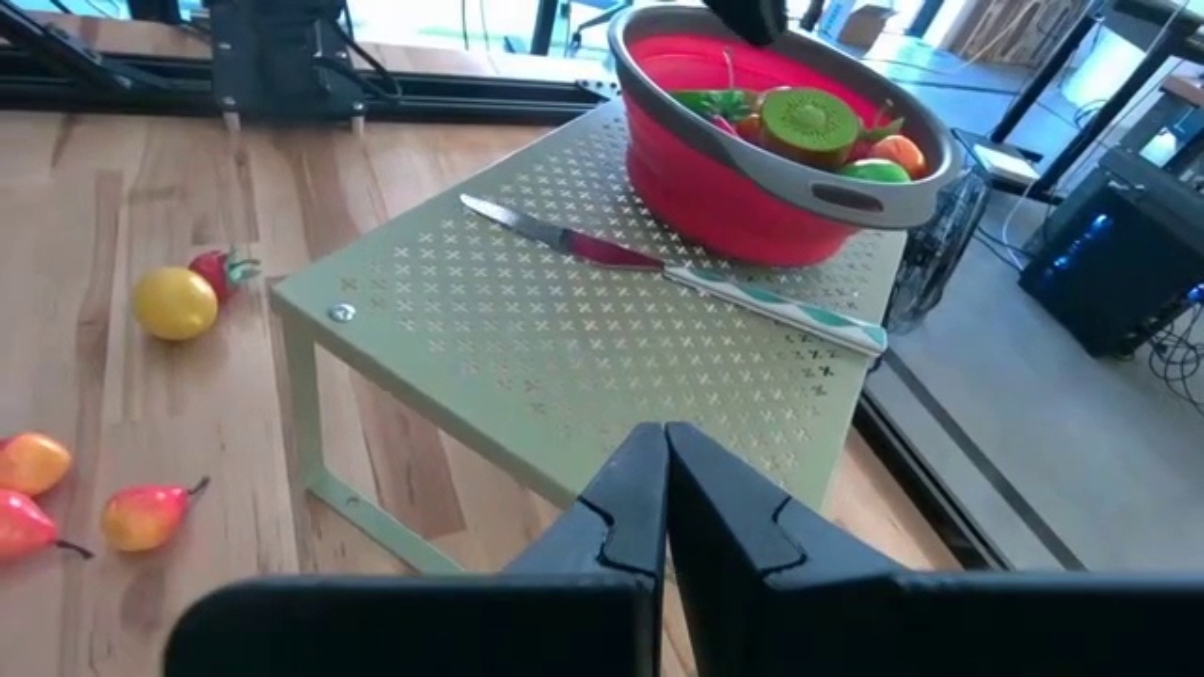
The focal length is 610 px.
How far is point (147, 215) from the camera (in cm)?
44.8
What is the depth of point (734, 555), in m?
0.065
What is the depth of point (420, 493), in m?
0.359
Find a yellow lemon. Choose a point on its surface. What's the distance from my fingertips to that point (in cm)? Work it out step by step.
Where the fingertips would meet: pixel (672, 441), depth ≈ 10.9 cm
Yellow lemon: pixel (174, 292), depth ≈ 36.5 cm
Forward = object depth - fingertip depth = 36.5 - 10.9 = 25.6 cm
Right of the fingertips ≈ -27.7 cm
Down from the fingertips ≈ -4.6 cm
Total distance = sqrt(forward^2 + right^2 + down^2) = sqrt(25.6^2 + (-27.7)^2 + (-4.6)^2) = 38.0 cm
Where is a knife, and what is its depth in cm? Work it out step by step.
Pixel: (858, 335)
Opposite edges: (464, 204), (887, 345)
Apparent span = sqrt((887 - 464)^2 + (345 - 204)^2) = 446 px
Physical span ≈ 22.7 cm
Depth = focal length * physical span / apparent span = 610 * 22.7 / 446 = 31.0 cm
